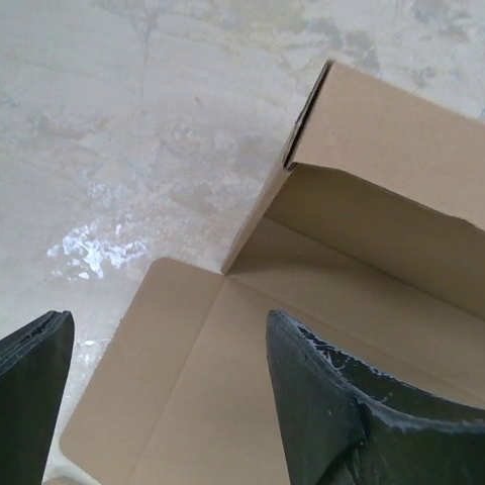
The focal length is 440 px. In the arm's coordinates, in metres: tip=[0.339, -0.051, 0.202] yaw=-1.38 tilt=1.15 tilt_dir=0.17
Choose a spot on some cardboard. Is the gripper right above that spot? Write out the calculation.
Cardboard: pixel (444, 275)
Spot straight below the gripper: (167, 359)
Error right in the image ≈ 0.188 m
Error up in the image ≈ 0.051 m
Image right, in the arm's axes = (cos(yaw), sin(yaw)) = (cos(-1.38), sin(-1.38)) = (0.190, -0.982)
Image up, in the arm's axes = (-sin(yaw), cos(yaw)) = (0.982, 0.190)
Move = error right · image right + error up · image up = 0.188 · (0.190, -0.982) + 0.051 · (0.982, 0.190) = (0.086, -0.175) m
New position = tip + move = (0.339, -0.051) + (0.086, -0.175) = (0.425, -0.226) m
Length of the move = √(0.086² + (-0.175)²) = 0.195 m
Lined up (within 0.02 m)? 0.195 ≥ 0.02, so no
